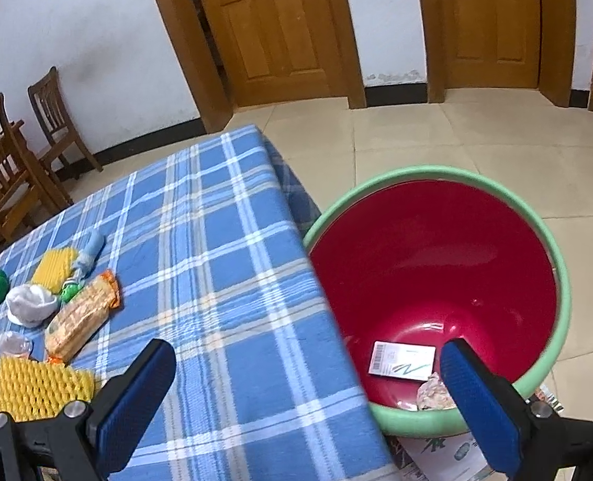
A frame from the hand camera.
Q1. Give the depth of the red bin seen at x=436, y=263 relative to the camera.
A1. Close to 37.1 centimetres.

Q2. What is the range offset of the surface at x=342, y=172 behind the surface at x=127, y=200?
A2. 89.7 centimetres more distance.

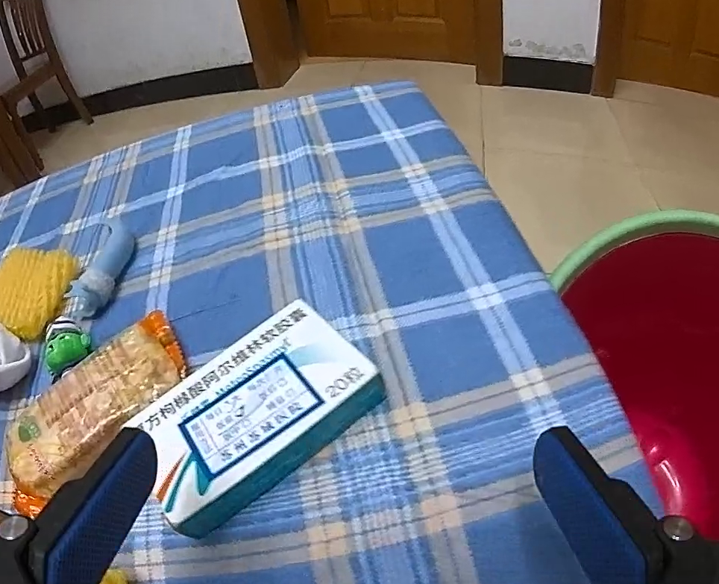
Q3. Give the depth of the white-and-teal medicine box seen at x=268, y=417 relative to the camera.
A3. Close to 14.9 centimetres.

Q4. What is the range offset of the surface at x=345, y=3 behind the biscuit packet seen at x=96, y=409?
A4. 154.2 centimetres more distance.

